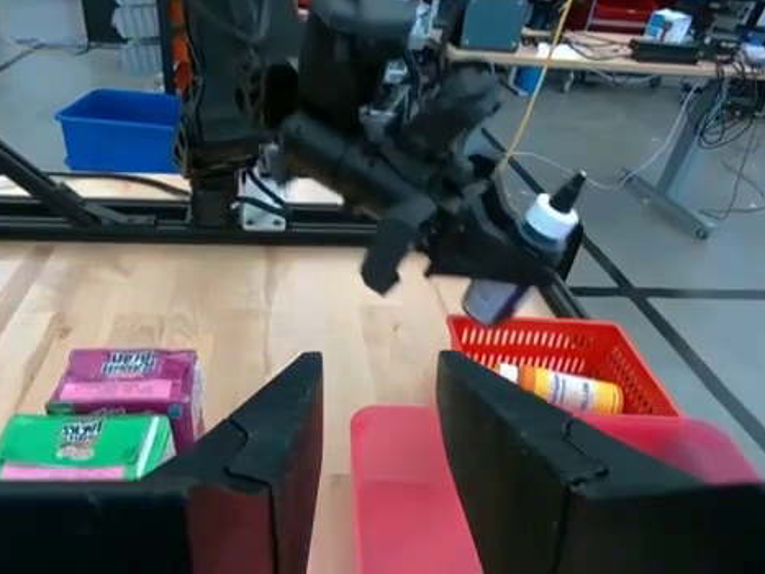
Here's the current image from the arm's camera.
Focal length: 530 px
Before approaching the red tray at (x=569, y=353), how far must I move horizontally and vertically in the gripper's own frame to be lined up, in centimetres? right: 19.9 centimetres, down: 16.5 centimetres
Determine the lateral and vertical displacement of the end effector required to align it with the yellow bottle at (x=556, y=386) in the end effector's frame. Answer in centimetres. right: 16.9 centimetres, down: 16.8 centimetres
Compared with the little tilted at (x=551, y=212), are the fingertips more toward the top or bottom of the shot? bottom
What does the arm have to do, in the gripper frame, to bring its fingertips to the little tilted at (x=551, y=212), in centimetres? right: 13.0 centimetres, down: 2.1 centimetres, forward: 23.1 centimetres
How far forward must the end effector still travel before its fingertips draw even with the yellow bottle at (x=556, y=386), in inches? 10.5 inches
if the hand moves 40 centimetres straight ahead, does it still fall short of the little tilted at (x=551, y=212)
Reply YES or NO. NO
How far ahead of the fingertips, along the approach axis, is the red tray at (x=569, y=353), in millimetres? 314 millimetres
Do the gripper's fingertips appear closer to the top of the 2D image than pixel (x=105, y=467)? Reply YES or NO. YES
